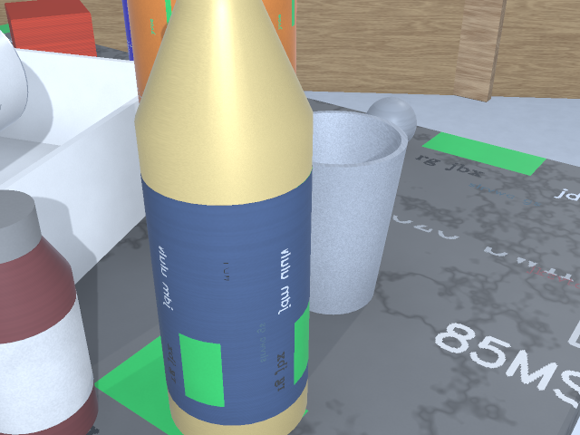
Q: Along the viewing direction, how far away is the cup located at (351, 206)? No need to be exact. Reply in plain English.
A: The range from the camera to the cup located at (351, 206) is 30 centimeters.
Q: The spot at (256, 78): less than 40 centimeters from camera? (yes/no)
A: yes
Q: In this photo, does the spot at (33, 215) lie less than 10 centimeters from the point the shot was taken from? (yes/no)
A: no
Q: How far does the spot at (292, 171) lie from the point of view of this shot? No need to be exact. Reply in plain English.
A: The z-distance from the camera to the spot at (292, 171) is 21 centimeters.
